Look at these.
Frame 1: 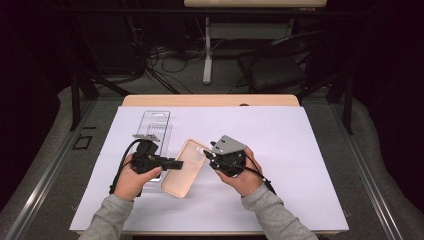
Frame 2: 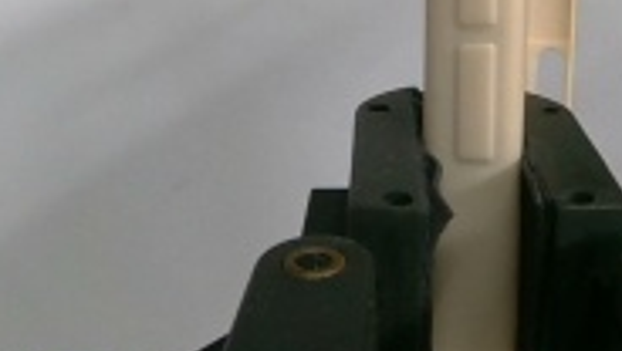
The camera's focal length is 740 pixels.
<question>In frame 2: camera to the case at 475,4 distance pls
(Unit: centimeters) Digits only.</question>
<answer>8.5</answer>
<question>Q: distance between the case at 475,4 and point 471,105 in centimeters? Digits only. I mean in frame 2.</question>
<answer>1.3</answer>
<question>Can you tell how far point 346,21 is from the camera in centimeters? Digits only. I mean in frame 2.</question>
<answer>25.6</answer>
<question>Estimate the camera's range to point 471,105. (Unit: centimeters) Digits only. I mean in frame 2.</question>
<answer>9.0</answer>
